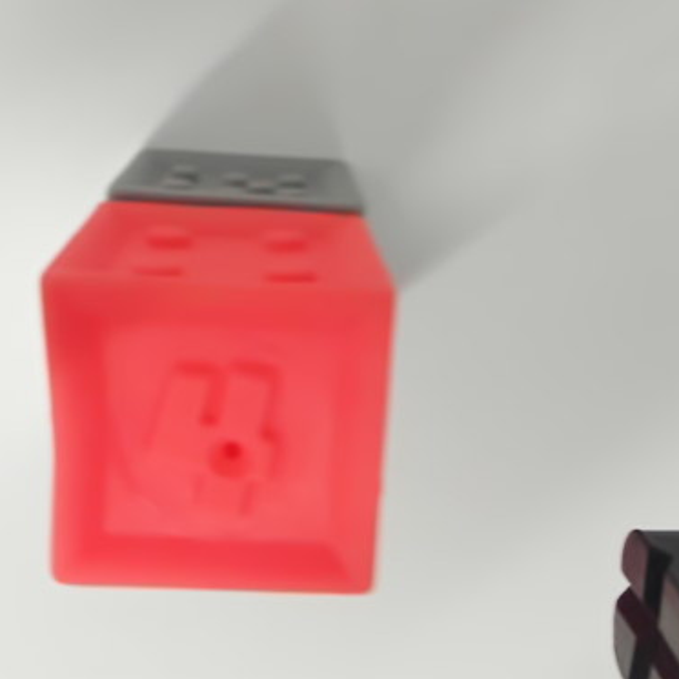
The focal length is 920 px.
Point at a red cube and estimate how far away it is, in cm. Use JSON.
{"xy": [219, 334], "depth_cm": 14.4}
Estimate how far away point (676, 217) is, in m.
0.242
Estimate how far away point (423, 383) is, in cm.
25.7
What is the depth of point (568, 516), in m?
0.268
